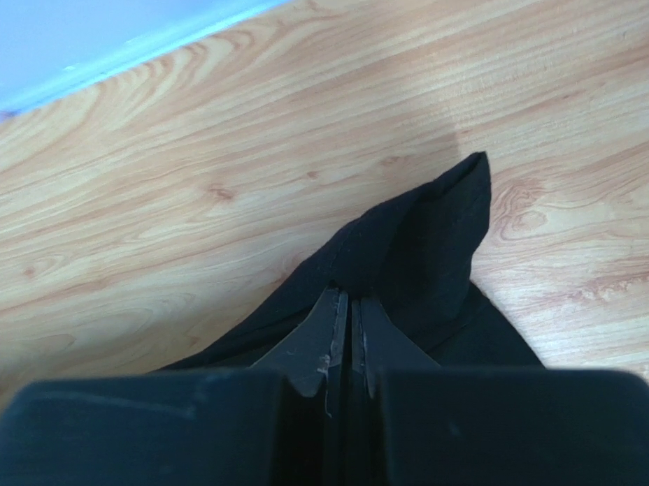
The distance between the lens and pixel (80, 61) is 27.7 cm.
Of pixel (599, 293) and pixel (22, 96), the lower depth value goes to pixel (599, 293).
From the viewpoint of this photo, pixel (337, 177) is 25.5 cm away.
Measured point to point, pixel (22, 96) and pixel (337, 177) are 21.1 cm apart.
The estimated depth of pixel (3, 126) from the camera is 30.7 cm.
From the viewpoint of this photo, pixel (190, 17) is 26.1 cm away.
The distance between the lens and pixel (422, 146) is 24.2 cm.
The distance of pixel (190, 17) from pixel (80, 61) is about 7.4 cm.
